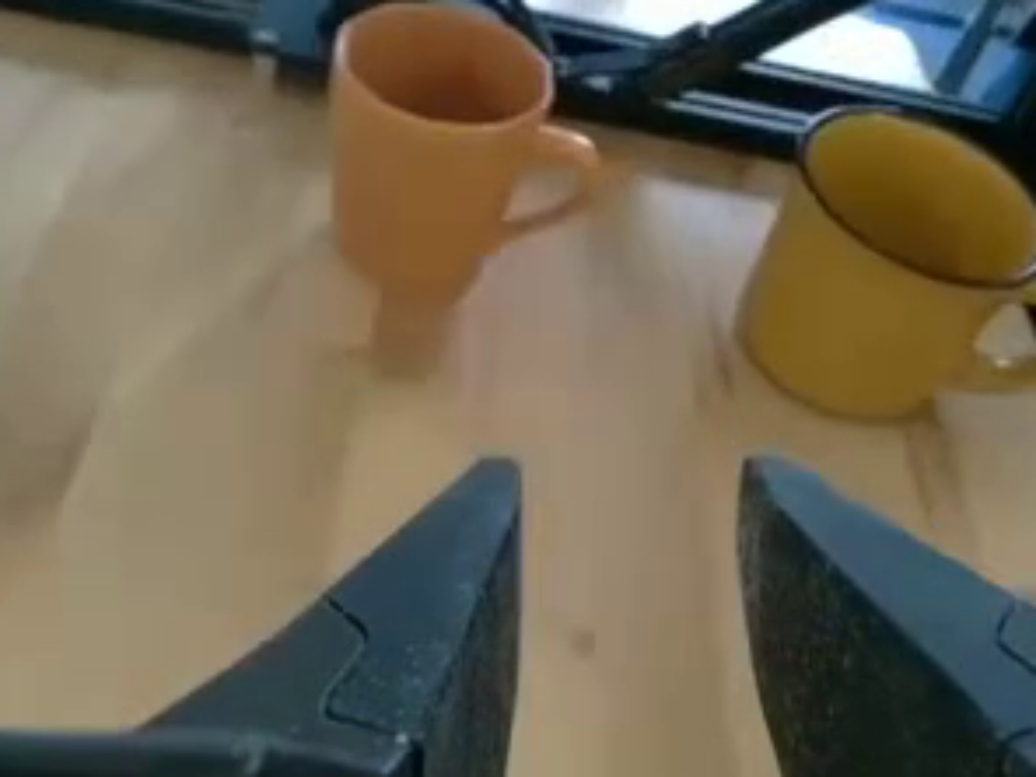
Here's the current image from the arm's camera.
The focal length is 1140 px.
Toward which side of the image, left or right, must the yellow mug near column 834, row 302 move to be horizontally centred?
Left
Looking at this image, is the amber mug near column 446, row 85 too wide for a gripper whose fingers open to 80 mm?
Yes
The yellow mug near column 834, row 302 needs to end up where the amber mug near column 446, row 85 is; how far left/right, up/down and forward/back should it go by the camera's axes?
Left by 162 mm, up by 94 mm and forward by 23 mm
